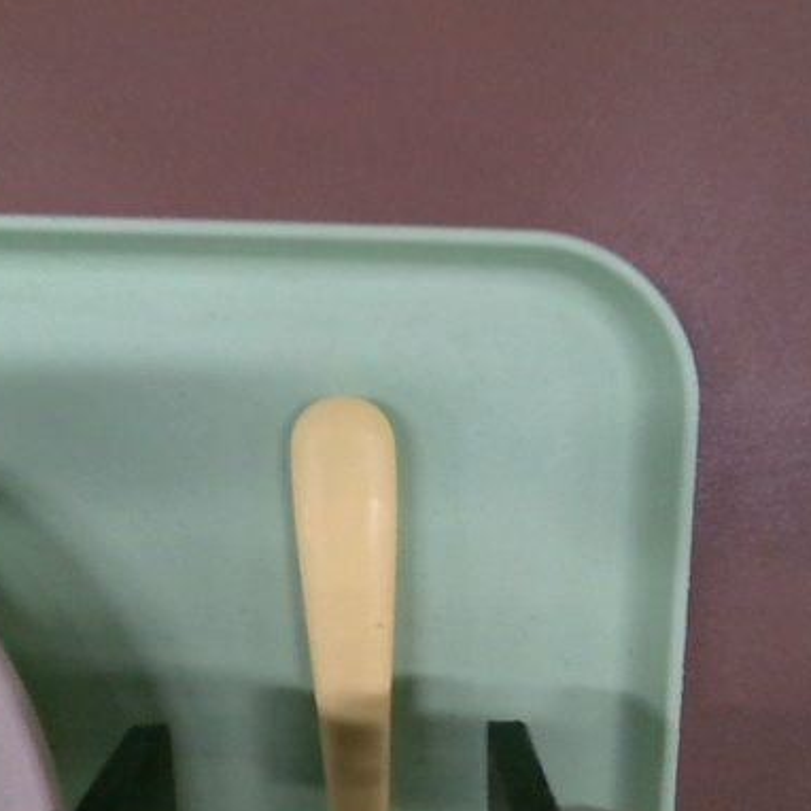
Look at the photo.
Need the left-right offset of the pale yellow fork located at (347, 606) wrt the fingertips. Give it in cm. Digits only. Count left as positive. -0.4
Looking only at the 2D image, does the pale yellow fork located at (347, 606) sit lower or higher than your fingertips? higher
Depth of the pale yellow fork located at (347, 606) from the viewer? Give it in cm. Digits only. 16.6
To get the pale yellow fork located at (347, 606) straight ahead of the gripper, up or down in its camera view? up
